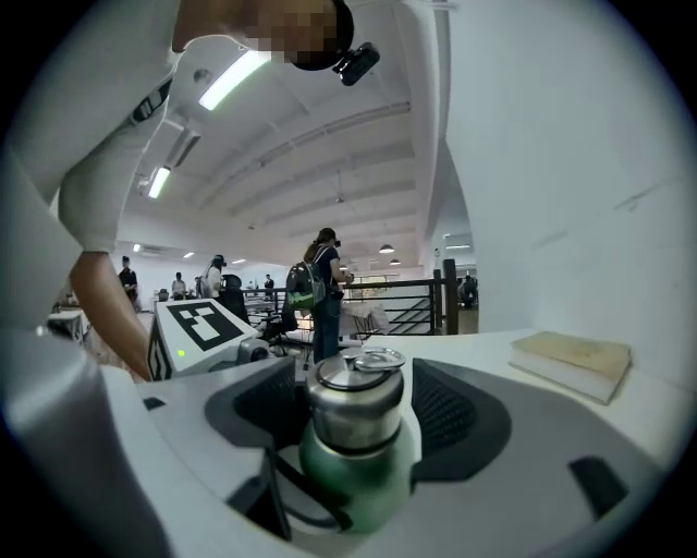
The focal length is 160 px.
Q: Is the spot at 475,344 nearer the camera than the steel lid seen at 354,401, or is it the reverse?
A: steel lid seen at 354,401
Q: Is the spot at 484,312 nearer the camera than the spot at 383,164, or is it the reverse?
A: spot at 484,312
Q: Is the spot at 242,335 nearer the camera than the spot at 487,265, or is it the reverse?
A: spot at 242,335
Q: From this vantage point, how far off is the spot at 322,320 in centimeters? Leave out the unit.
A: 154.1
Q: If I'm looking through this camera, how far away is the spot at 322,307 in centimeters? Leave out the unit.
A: 152.6
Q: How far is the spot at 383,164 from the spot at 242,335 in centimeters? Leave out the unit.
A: 411.1
